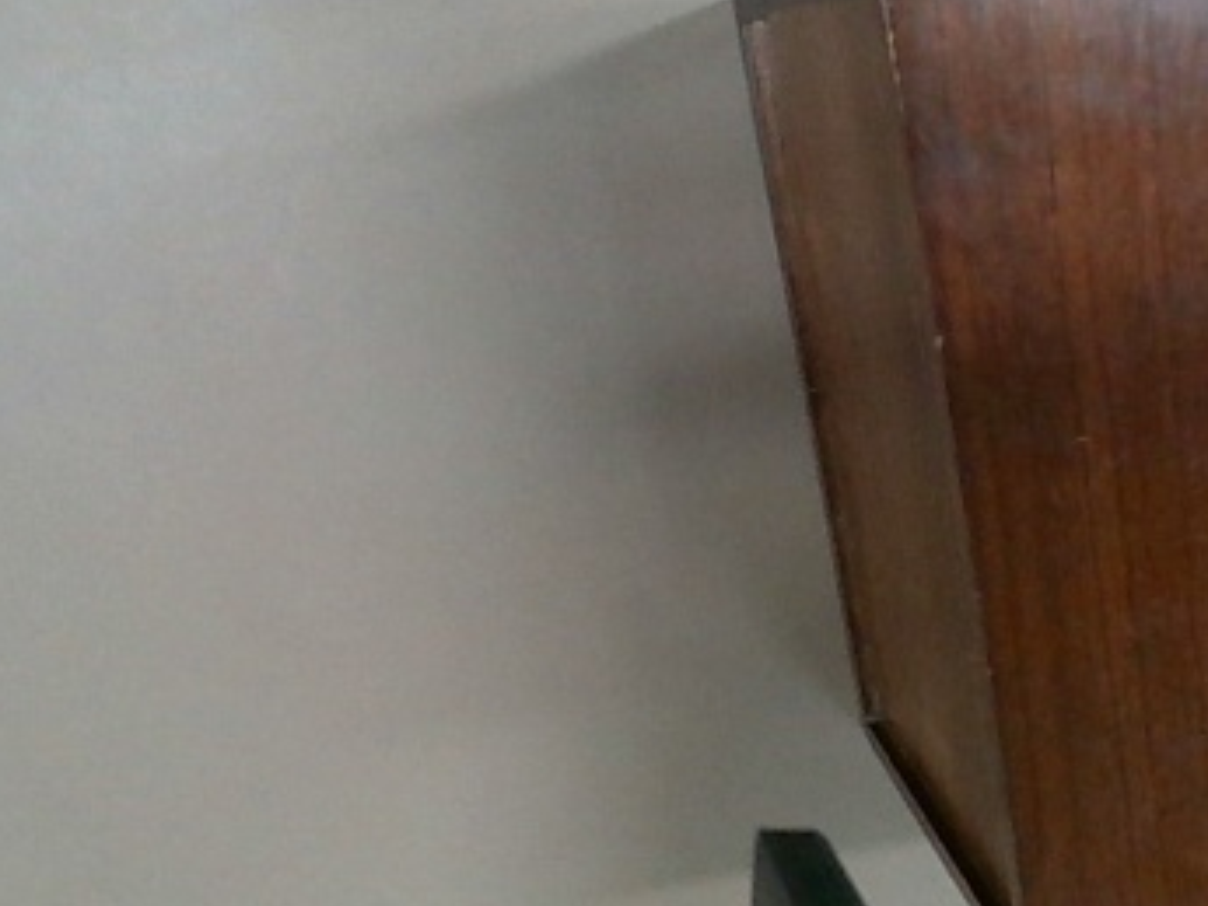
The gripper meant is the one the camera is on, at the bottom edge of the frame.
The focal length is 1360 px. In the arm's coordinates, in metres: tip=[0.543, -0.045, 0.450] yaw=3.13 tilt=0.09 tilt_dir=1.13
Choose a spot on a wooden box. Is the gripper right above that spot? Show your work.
Wooden box: at (1164, 173)
Where the gripper would land: (455, 351)
Offset right in the picture ≈ 0.207 m
Offset up in the picture ≈ 0.078 m
Picture right, in the arm's axes = (cos(yaw), sin(yaw)) = (cos(3.13), sin(3.13)) = (-1.000, 0.012)
Picture up, in the arm's axes = (-sin(yaw), cos(yaw)) = (-0.012, -1.000)
Move = offset right × picture right + offset up × picture up = 0.207 × (-1.000, 0.012) + 0.078 × (-0.012, -1.000) = (-0.208, -0.076) m
New position = tip + move = (0.543, -0.045) + (-0.208, -0.076) = (0.335, -0.121) m
Length of the move = √((-0.208)² + (-0.076)²) = 0.221 m
Lined up (within 0.02 m)? 0.221 ≥ 0.02, so no
